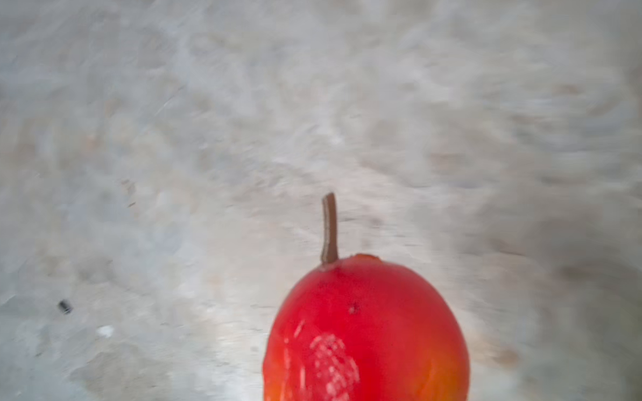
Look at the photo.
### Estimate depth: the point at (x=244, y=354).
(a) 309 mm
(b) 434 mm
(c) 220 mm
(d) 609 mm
(c) 220 mm

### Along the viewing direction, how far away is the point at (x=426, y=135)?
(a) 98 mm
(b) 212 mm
(b) 212 mm

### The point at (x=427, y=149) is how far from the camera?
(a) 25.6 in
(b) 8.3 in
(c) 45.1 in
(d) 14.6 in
(b) 8.3 in

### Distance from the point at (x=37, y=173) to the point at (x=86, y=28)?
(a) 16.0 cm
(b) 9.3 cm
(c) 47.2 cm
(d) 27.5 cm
(b) 9.3 cm

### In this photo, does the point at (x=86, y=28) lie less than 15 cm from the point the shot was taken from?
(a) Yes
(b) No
(b) No

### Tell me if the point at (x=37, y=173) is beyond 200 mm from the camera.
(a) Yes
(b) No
(a) Yes

